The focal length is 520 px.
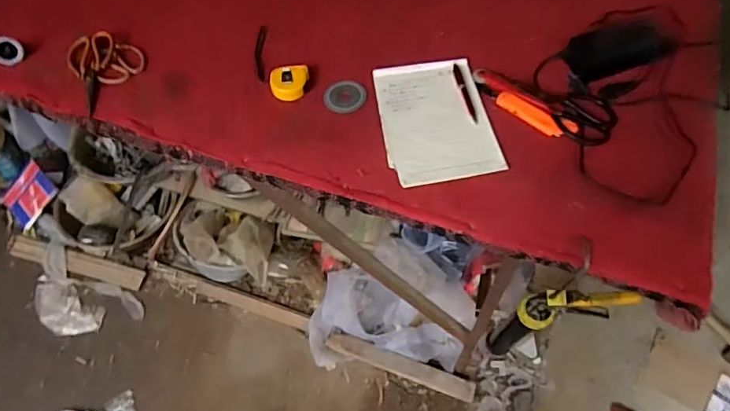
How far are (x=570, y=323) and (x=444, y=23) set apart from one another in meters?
0.99

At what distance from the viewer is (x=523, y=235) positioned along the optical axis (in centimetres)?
80.2

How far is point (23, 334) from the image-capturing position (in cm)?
158.7

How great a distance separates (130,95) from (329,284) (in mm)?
781

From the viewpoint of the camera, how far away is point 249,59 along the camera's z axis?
1.02 m

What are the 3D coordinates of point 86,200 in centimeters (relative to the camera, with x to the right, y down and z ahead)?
(-88.9, -1.5, 164.1)

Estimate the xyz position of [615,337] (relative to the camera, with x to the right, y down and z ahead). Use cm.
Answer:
(75.5, 39.9, 156.7)

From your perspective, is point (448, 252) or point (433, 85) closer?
point (433, 85)

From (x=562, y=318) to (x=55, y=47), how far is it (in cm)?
149.0

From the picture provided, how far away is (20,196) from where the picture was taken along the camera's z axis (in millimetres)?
1769

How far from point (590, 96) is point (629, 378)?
1010mm

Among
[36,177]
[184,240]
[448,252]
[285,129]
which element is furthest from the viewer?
[36,177]

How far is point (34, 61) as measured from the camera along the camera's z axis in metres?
1.05

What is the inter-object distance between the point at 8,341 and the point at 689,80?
191.0 centimetres

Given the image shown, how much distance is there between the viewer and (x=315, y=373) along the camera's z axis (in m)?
1.51

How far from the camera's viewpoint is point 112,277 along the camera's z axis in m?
1.68

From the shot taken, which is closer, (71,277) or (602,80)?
(602,80)

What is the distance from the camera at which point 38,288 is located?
1.67 metres

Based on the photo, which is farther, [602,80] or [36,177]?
[36,177]

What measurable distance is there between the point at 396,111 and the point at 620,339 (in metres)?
1.11

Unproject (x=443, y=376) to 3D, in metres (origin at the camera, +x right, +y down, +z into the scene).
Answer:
(0.214, 0.469, 1.411)

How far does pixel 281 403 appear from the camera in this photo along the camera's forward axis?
1.47m

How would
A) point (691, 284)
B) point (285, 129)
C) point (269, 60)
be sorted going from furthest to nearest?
1. point (269, 60)
2. point (285, 129)
3. point (691, 284)
